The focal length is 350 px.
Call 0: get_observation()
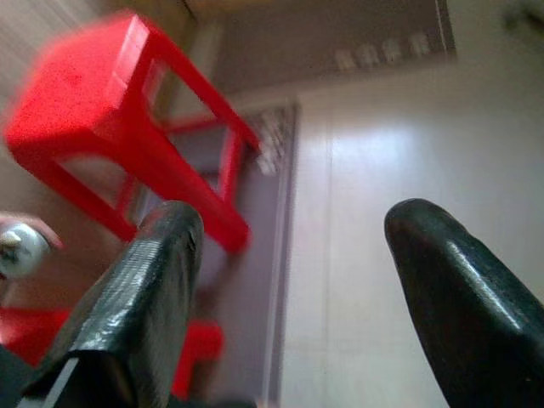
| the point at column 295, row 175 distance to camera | 35.8 inches |
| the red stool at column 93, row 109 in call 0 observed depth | 20.8 inches |
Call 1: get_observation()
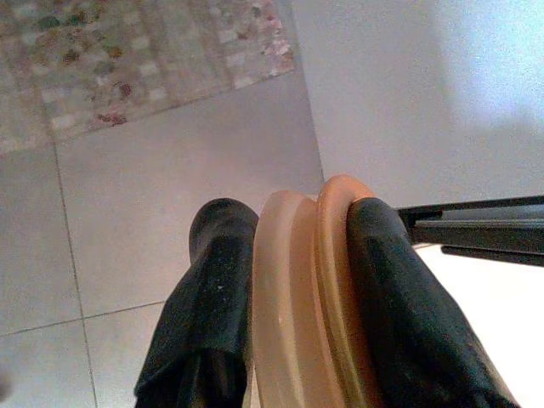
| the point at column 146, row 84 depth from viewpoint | 26.1 inches |
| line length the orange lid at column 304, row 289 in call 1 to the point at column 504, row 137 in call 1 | 10.9 inches |
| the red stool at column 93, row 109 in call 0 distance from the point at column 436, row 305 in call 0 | 22.6 inches |
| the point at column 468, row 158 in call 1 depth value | 12.4 inches |
